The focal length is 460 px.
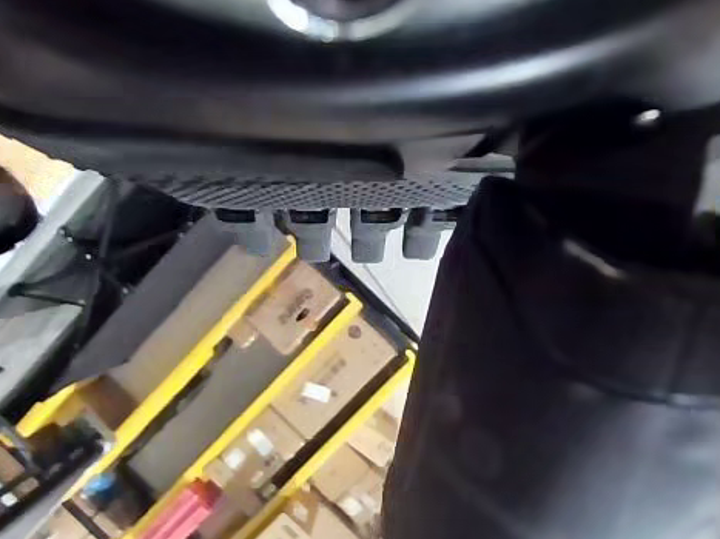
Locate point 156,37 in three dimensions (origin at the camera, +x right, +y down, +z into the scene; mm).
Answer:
(-20, -22, 46)

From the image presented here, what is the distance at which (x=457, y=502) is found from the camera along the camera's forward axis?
0.194ft

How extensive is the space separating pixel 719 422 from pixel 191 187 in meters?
0.078

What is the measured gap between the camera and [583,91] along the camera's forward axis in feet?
0.161

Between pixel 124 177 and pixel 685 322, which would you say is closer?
pixel 685 322

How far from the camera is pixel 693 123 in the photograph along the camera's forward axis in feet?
0.172

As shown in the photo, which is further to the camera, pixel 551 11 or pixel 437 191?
pixel 437 191

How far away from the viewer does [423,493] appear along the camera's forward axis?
0.064m

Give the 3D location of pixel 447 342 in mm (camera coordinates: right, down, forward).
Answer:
(12, 10, 62)

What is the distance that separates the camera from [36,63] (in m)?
0.047

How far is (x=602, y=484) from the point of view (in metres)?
0.050

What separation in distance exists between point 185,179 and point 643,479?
0.070 metres

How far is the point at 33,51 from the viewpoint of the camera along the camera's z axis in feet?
0.151

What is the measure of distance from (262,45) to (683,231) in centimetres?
4.7

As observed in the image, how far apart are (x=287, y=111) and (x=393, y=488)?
5.8 cm

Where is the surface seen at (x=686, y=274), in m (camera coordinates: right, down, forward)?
(0.032, 0.001, 0.047)

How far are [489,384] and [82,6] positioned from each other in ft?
0.190

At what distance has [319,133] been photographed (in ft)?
0.174

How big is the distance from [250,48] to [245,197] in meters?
0.046

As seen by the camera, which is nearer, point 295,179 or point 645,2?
point 645,2

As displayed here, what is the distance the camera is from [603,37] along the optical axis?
45mm
